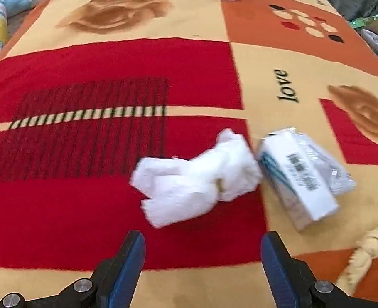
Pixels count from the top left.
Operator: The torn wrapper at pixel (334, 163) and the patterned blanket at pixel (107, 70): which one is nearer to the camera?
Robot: the torn wrapper
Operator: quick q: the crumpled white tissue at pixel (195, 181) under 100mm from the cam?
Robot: no
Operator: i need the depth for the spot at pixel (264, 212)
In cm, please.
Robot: approx. 18.1cm
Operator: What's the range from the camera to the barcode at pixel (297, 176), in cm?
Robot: approx. 16.7cm
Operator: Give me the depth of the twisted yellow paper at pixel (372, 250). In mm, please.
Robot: approx. 150mm
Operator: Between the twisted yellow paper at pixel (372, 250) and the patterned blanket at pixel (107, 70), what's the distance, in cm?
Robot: approx. 29.7cm
